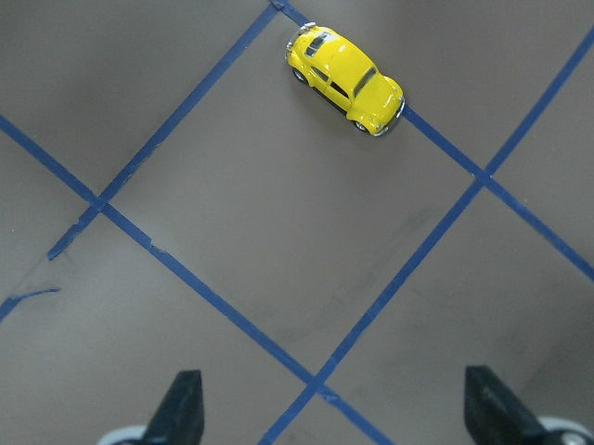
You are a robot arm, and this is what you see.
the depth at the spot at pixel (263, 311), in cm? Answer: 38.0
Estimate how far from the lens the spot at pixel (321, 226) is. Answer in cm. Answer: 38.5
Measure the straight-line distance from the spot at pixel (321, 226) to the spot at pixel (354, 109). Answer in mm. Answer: 105
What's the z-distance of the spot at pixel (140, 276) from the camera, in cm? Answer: 37.5
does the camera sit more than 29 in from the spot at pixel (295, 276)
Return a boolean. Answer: false
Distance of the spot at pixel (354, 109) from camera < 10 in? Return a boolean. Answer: false
